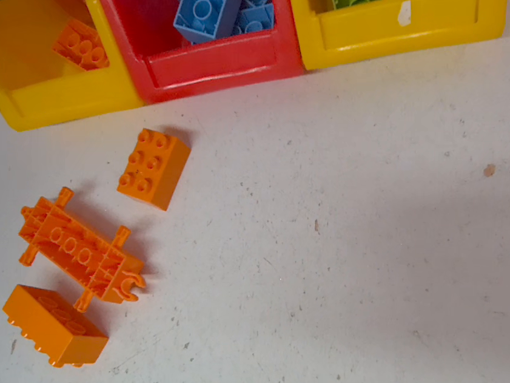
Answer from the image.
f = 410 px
With a gradient filter shading the lower part of the frame, which of the jagged orange assembly or the orange brick located at (153, 169) receives heavier shading? Return JSON. Answer: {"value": "the jagged orange assembly"}
If your eyes travel down the frame, which of the orange brick located at (153, 169) or the jagged orange assembly is the final one they meet? Return JSON. Answer: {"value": "the jagged orange assembly"}
